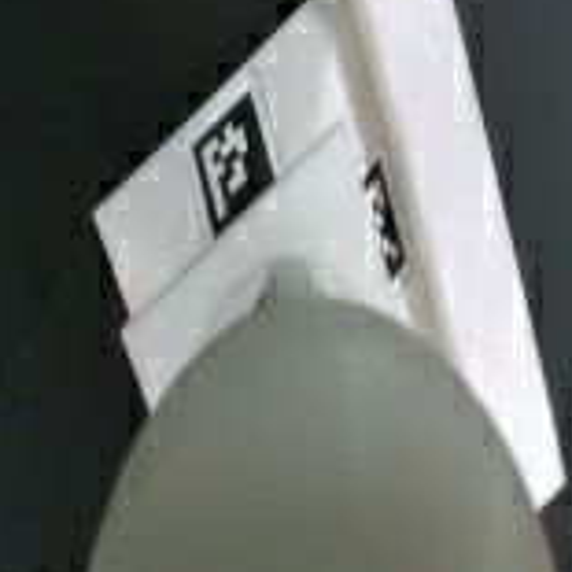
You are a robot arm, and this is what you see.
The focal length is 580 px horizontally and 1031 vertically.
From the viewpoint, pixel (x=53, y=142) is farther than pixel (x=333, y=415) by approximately 11.6 cm.
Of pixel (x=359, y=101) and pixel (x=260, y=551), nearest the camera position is pixel (x=260, y=551).
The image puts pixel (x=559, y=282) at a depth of 19.8 cm.
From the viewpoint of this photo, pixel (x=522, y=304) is 16.6 cm away.
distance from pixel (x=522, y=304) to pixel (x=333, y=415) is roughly 11.7 cm
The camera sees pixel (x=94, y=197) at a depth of 18.6 cm.
